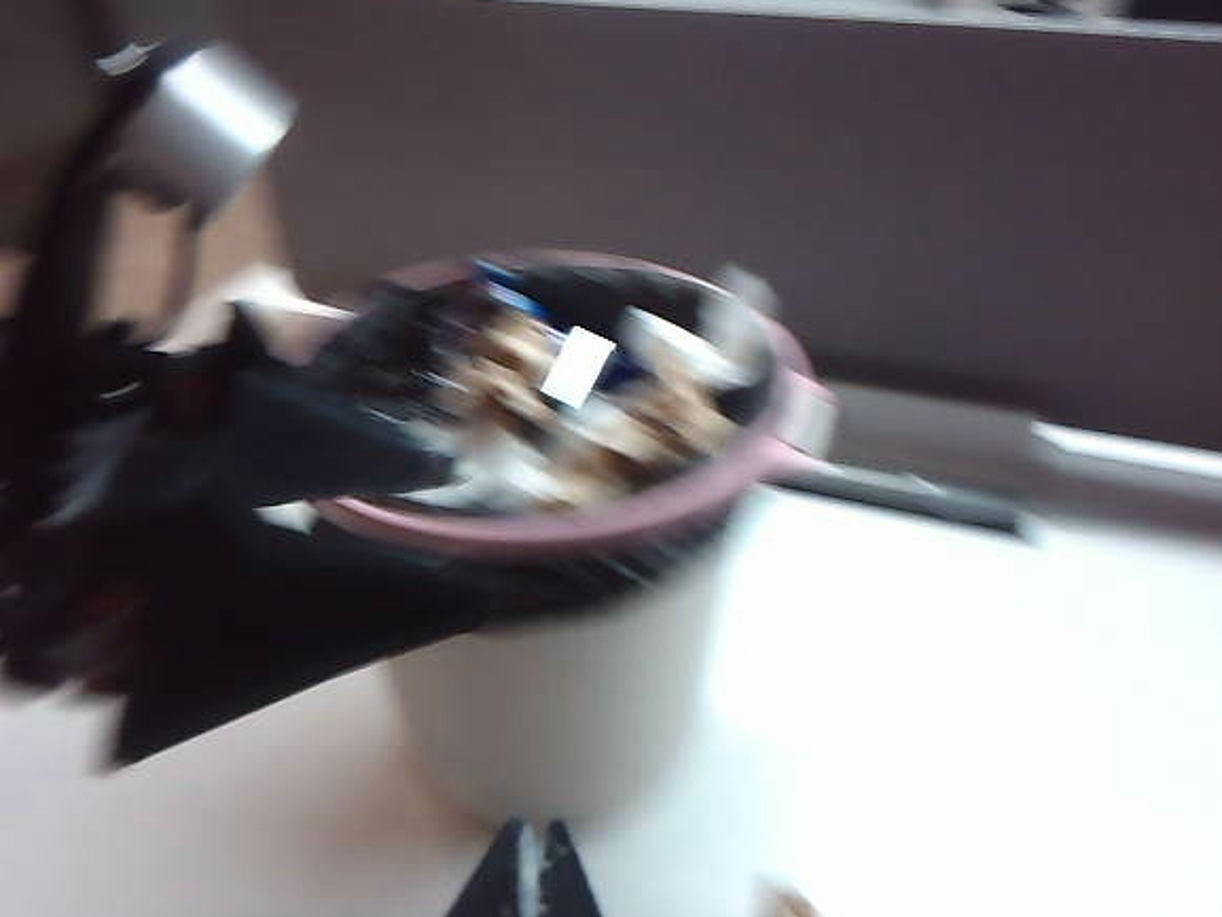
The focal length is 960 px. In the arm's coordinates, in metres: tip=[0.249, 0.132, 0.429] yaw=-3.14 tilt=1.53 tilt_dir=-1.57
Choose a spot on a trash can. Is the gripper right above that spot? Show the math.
Trash can: pixel (568, 583)
Spot straight below the gripper: below the picture
Offset right in the picture: about -0.030 m
Offset up in the picture: about 0.226 m
Picture right, in the arm's axes = (cos(yaw), sin(yaw)) = (cos(-3.14), sin(-3.14)) = (-1.000, -0.002)
Picture up, in the arm's axes = (-sin(yaw), cos(yaw)) = (0.002, -1.000)
Move = offset right * picture right + offset up * picture up = -0.030 * (-1.000, -0.002) + 0.226 * (0.002, -1.000) = (0.030, -0.226) m
Goal = tip + move = (0.249, 0.132) + (0.030, -0.226) = (0.279, -0.094) m
Length of the move = sqrt(0.030^2 + (-0.226)^2) = 0.228 m
Lined up (within 0.02 m)? 0.228 >= 0.02, so no
